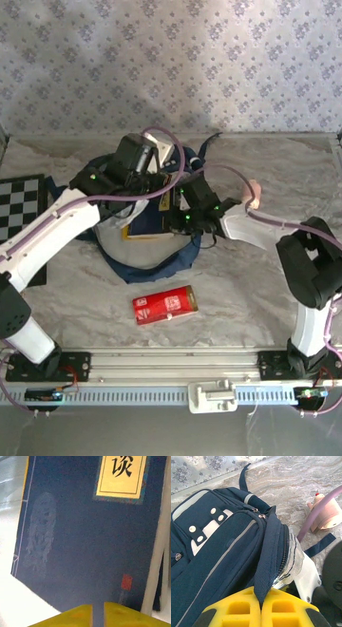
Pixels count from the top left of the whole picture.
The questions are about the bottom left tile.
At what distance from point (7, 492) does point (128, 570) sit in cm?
16.3

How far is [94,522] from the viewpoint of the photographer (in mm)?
101

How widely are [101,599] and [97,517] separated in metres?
0.042

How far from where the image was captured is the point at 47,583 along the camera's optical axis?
132 millimetres

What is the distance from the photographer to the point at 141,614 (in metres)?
0.076

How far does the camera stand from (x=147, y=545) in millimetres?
84

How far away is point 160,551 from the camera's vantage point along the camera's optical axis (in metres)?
0.083

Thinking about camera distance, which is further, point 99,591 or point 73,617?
point 99,591

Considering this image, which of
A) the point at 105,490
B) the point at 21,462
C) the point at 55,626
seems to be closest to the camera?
the point at 55,626

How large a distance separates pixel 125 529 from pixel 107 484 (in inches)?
1.01

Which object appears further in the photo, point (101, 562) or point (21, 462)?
point (21, 462)

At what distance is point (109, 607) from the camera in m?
0.084

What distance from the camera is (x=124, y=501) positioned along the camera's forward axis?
0.299ft

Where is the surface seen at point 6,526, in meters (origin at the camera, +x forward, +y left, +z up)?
(0.203, 0.081, 0.015)

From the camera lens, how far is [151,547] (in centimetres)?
8.4

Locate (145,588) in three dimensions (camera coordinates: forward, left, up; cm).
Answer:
(8.4, -2.6, -2.0)
